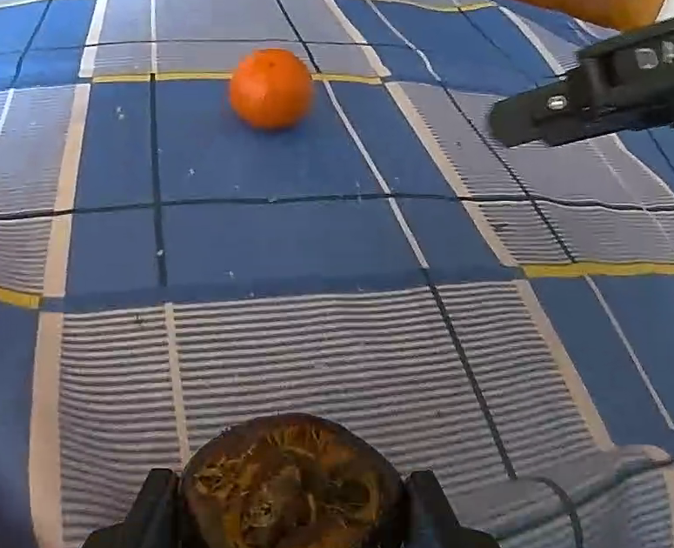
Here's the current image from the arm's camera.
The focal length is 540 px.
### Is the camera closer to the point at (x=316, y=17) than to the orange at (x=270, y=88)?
no

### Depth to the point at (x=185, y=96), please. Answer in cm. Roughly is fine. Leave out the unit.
25

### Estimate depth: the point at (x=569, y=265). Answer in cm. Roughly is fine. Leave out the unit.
22

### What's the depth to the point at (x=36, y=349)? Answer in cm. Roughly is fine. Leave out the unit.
13

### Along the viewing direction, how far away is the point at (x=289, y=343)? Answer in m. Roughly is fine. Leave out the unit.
0.16

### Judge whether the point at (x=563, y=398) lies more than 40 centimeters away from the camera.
no

